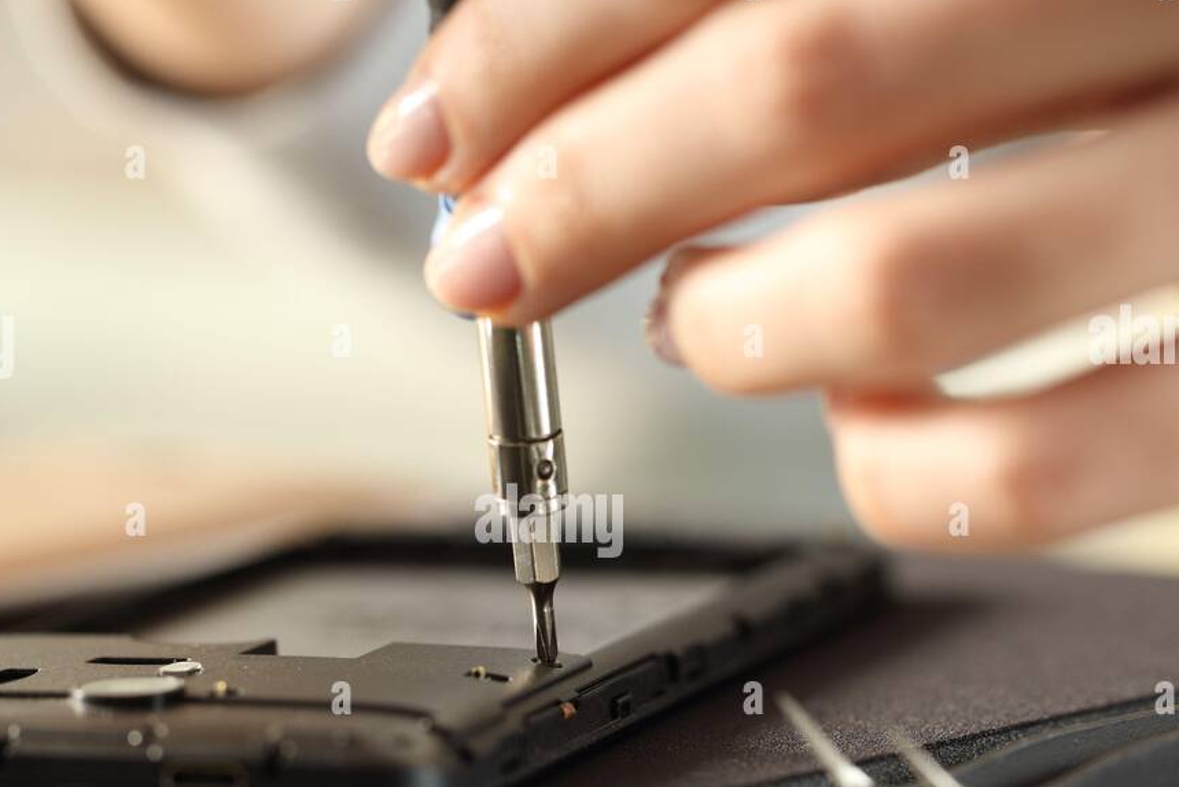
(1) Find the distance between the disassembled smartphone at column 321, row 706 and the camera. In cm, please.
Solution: 30.9
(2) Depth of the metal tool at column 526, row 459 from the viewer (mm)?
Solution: 327
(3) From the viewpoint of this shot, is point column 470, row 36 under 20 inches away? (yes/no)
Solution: Yes
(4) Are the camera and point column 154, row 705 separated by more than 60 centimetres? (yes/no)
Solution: No
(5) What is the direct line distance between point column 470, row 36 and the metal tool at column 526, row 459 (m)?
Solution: 0.046
